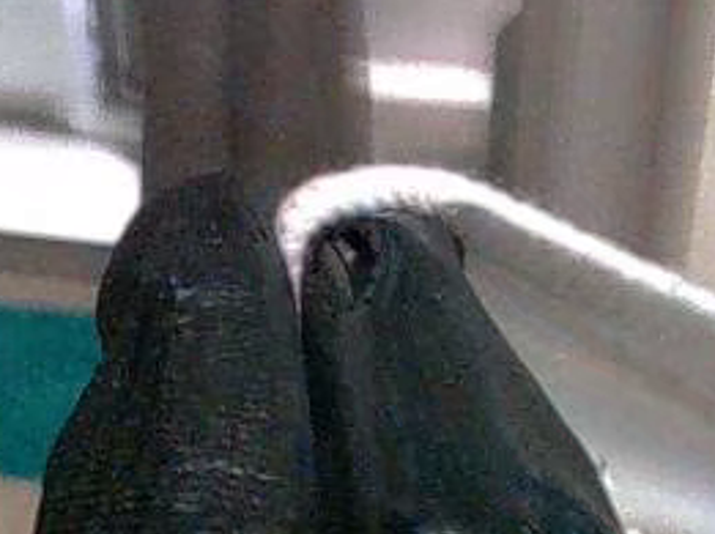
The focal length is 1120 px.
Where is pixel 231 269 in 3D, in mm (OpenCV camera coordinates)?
(-9, 0, 76)

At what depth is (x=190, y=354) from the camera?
0.222 ft

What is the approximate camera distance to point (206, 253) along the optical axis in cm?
7.8

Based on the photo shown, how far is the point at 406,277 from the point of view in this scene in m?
0.08

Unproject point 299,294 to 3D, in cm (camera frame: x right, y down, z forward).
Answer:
(-0.4, 0.2, 8.1)

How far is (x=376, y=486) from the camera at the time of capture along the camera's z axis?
0.06 metres

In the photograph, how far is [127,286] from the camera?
7.6 cm

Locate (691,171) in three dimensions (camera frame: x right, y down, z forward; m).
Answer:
(0.274, -0.082, 0.974)

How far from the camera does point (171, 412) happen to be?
0.06 metres

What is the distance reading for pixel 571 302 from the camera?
104 mm

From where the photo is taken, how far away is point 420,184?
9.8 cm

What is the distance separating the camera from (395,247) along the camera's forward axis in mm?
81
